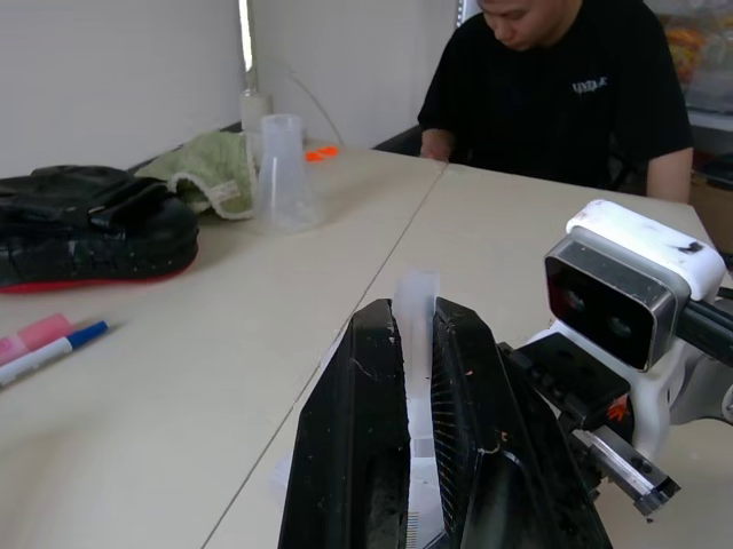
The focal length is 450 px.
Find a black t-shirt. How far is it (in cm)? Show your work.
Pixel: (535, 113)
Edges: (419, 117), (677, 81)
Apparent span = √((677 − 419)² + (117 − 81)²) = 260 px
Actual span ≈ 53.1 cm
Depth = focal length × actual span / apparent span = 450 × 53.1 / 260 = 91.9 cm
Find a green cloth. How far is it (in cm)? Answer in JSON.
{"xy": [210, 172], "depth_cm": 56.7}
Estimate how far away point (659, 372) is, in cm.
16.2
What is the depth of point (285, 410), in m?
0.333
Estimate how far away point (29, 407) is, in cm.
32.1
